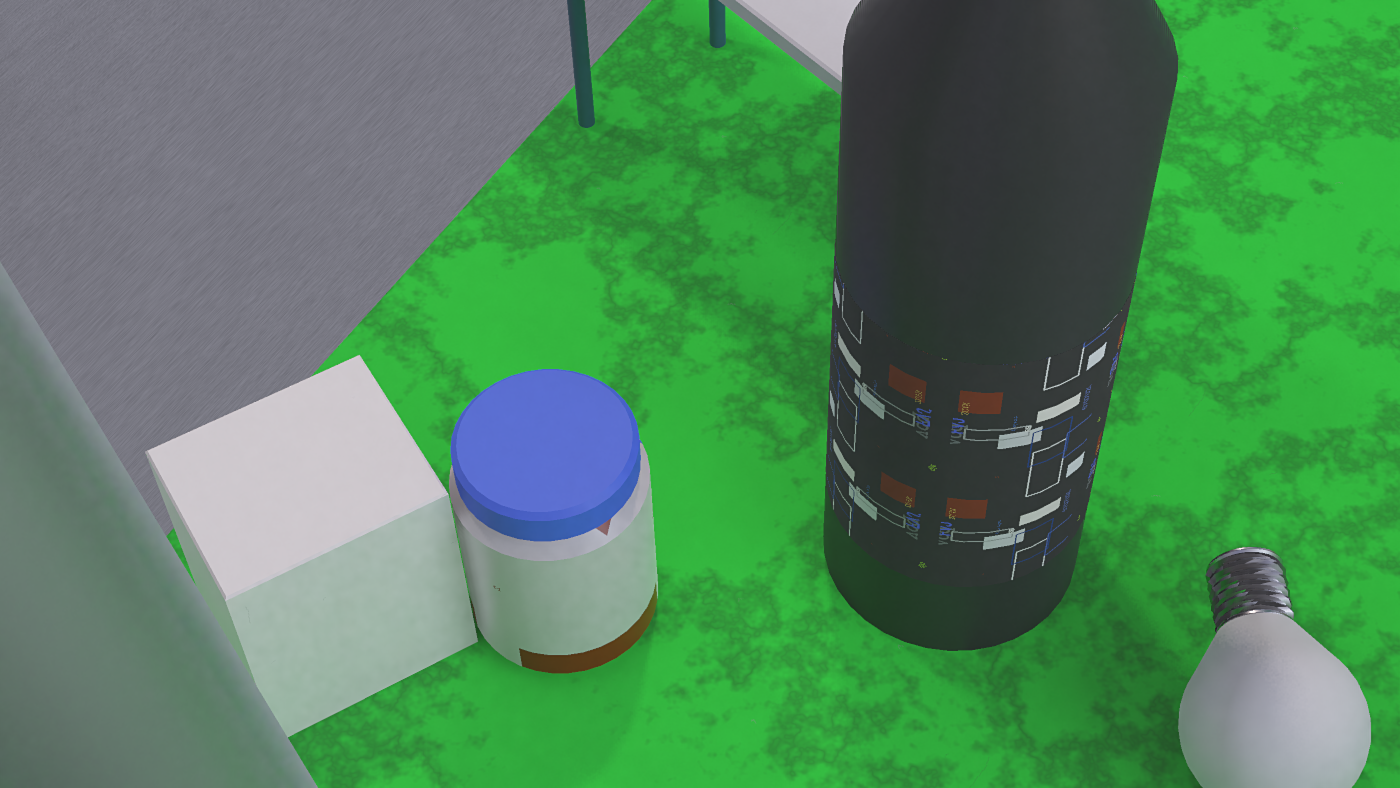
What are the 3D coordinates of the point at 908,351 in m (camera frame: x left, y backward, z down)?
(-0.059, -0.611, -0.012)

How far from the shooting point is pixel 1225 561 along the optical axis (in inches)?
27.69

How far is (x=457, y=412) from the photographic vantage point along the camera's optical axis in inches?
31.22

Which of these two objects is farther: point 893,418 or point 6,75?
point 6,75

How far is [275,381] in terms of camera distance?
1.748 meters

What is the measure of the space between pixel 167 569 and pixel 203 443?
342 millimetres

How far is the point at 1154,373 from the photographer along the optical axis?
79.7 cm

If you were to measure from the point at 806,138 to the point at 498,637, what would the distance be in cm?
26.8

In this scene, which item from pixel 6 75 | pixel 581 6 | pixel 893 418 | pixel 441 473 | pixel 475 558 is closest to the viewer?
pixel 893 418

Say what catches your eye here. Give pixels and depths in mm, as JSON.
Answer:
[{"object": "bulb", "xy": [1268, 690], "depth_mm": 650}]

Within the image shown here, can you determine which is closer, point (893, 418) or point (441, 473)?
point (893, 418)

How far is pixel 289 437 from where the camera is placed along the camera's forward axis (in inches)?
26.65

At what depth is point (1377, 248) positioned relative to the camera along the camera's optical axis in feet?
2.729

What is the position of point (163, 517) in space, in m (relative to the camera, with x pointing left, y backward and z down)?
(0.415, -1.669, 0.096)

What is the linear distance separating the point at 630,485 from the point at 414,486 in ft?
0.218

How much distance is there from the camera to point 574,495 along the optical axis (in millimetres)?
654

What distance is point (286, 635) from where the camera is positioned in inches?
26.38
